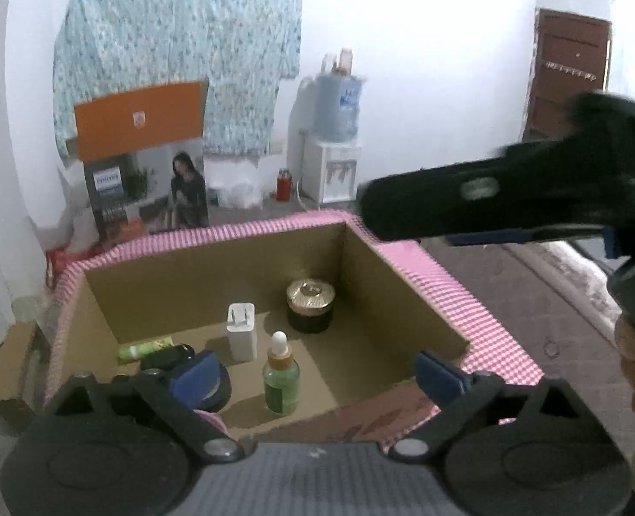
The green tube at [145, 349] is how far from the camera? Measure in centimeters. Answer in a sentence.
From where the picture was taken, the green tube at [145, 349] is about 32.6 cm away.

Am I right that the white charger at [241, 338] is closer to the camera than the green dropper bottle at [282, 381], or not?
No.

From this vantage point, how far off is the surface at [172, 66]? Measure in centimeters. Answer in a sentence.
Measured from the camera, the surface at [172, 66] is 140.2 cm away.

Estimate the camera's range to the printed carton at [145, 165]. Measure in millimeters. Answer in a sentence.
Measured from the camera, the printed carton at [145, 165] is 1006 mm away.

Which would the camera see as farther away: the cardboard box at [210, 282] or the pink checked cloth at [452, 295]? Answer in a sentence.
Between the cardboard box at [210, 282] and the pink checked cloth at [452, 295], the greater distance from the camera belongs to the pink checked cloth.

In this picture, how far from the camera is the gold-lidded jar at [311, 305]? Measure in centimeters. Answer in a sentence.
The gold-lidded jar at [311, 305] has a depth from the camera of 36.9 cm.

